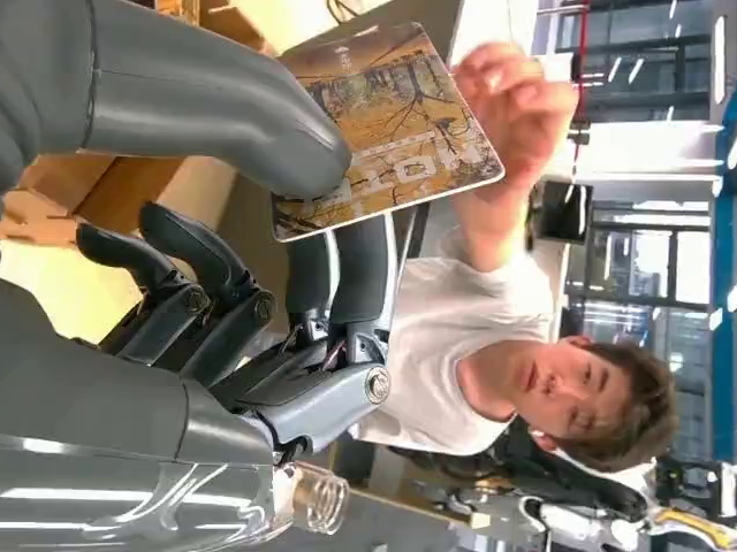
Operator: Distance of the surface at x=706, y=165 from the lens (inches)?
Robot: Estimated at 191.6 in.
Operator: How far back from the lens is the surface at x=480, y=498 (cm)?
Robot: I'd estimate 189.0 cm.
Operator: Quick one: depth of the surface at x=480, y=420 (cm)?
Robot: 88.6 cm or so.
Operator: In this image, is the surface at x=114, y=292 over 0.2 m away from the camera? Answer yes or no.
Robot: yes
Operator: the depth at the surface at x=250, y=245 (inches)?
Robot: Looks like 18.7 in.
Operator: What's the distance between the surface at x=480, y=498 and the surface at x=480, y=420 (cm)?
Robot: Roughly 118.4 cm.
